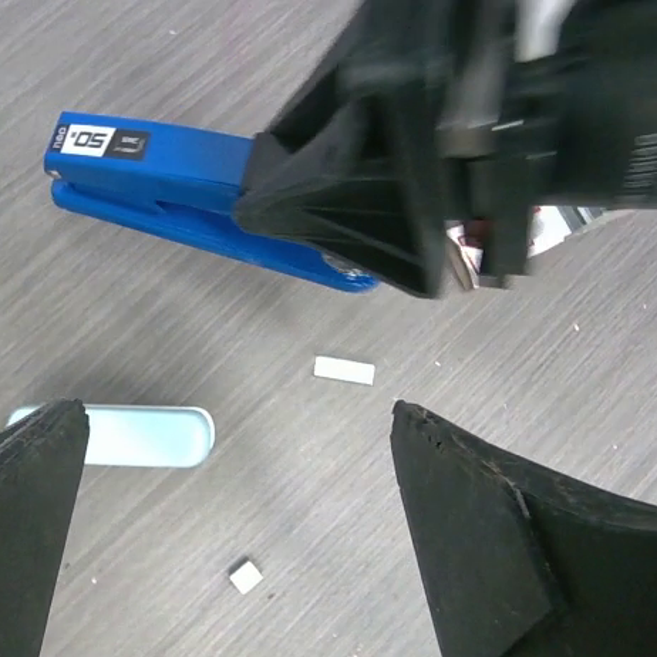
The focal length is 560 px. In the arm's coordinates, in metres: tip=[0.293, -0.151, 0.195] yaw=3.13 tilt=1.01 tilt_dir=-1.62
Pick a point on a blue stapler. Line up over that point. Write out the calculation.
Blue stapler: pixel (164, 181)
Spot straight below the gripper: (221, 415)
Gap right in the picture: about -0.025 m
Gap up in the picture: about 0.086 m
Picture right, in the arm's axes = (cos(yaw), sin(yaw)) = (cos(3.13), sin(3.13)) = (-1.000, 0.012)
Picture up, in the arm's axes = (-sin(yaw), cos(yaw)) = (-0.012, -1.000)
Move = gap right * picture right + gap up * picture up = -0.025 * (-1.000, 0.012) + 0.086 * (-0.012, -1.000) = (0.024, -0.086) m
New position = tip + move = (0.293, -0.151) + (0.024, -0.086) = (0.317, -0.237) m
Length of the move = sqrt(0.024^2 + (-0.086)^2) = 0.089 m
Lined up before the move (within 0.02 m)? 0.089 >= 0.02, so no
